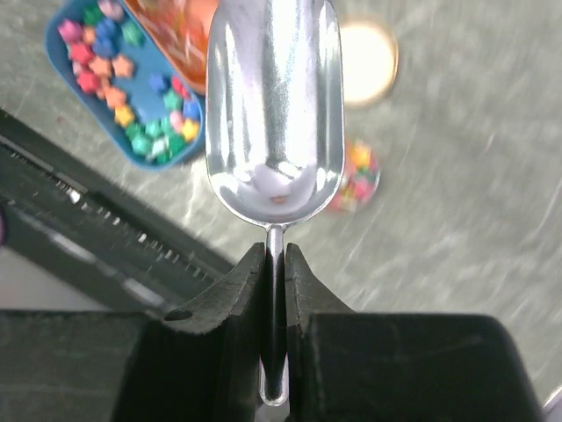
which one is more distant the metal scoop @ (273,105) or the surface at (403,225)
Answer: Probably the surface at (403,225).
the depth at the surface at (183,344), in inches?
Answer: Around 1.5 inches.
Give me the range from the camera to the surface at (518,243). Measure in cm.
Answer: Its depth is about 39.4 centimetres.
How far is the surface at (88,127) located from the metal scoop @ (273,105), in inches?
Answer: Looks like 14.7 inches.
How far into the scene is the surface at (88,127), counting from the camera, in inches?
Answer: Around 16.2 inches.
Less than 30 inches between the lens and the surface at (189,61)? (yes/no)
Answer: yes
